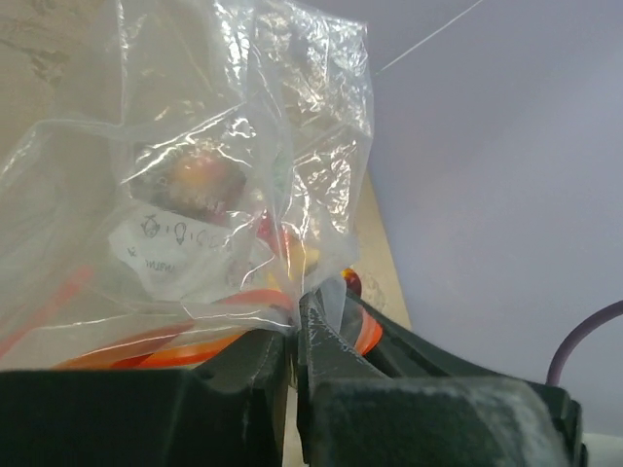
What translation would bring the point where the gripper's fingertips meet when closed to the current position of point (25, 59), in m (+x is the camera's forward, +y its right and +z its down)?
(0.239, -0.292, -0.208)

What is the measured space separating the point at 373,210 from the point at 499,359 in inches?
15.05

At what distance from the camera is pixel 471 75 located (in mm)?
758

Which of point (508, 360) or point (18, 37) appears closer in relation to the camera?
point (18, 37)

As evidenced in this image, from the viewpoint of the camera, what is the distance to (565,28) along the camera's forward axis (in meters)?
0.66

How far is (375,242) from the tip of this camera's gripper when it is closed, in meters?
0.65

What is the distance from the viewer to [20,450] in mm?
29

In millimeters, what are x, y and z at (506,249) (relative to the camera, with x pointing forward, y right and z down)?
(708, 358, 24)

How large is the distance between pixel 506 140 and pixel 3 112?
2.467 feet

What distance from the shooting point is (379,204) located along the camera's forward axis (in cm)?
88.8

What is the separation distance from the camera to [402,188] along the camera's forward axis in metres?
0.85

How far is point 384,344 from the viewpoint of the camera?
16.8 centimetres

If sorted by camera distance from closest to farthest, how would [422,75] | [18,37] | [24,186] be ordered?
[24,186] → [18,37] → [422,75]

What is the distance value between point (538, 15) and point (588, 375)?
2.095 feet

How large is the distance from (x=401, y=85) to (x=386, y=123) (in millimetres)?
89

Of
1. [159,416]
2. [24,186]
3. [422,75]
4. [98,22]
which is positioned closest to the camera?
[159,416]

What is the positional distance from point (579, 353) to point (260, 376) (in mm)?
739

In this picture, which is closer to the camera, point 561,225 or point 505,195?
point 561,225

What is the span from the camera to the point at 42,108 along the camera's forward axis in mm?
383

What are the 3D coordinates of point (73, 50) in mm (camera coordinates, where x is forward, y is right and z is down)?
(429, -278, -214)

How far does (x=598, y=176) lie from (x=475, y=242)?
0.23 m

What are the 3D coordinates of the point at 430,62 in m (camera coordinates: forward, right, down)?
(0.816, 0.248, -0.378)

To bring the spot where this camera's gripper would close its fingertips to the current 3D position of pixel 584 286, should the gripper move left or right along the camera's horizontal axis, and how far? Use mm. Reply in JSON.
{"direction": "right", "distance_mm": 458}

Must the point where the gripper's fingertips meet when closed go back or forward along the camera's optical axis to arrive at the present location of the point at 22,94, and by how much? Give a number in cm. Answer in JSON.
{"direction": "forward", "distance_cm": 22.6}

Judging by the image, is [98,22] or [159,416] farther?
[98,22]

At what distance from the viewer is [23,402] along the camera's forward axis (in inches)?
1.23

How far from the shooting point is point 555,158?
2.165 feet
